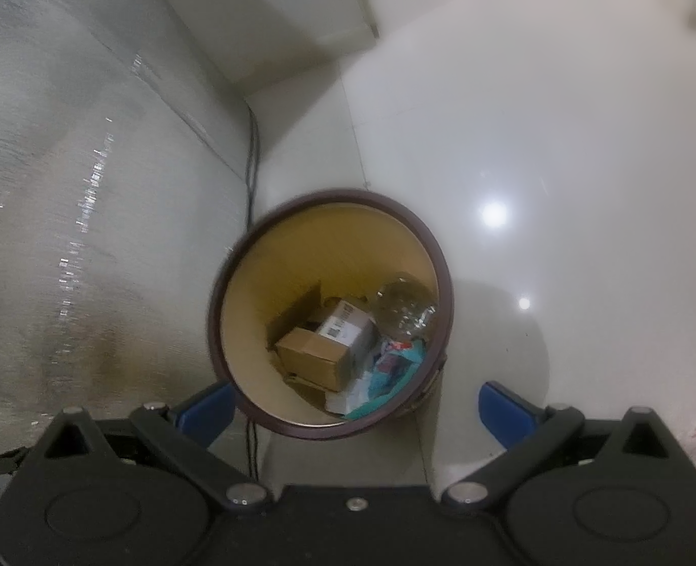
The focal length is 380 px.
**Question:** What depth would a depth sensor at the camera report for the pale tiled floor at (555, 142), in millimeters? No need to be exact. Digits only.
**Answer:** 607

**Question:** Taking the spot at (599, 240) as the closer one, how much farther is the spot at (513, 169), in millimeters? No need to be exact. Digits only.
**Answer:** 95

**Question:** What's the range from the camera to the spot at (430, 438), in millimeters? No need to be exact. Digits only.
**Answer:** 503

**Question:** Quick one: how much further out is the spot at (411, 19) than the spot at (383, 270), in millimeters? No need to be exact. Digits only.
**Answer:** 408

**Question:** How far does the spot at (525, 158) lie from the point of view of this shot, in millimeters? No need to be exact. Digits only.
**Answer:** 614

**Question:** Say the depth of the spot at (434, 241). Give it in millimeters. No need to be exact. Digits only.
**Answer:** 330

